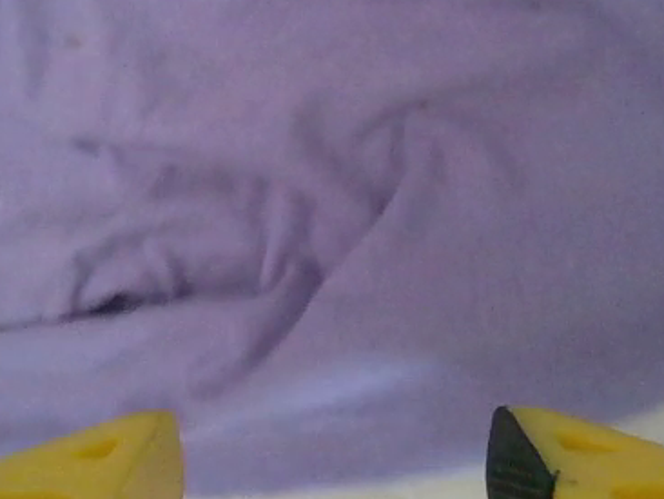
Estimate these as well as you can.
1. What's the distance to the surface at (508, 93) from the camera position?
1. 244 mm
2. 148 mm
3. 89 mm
2
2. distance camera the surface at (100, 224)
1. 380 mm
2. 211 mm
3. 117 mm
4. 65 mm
2
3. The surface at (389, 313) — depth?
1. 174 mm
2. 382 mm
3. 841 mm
1
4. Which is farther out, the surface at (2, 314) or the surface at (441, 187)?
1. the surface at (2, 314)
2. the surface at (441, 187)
1
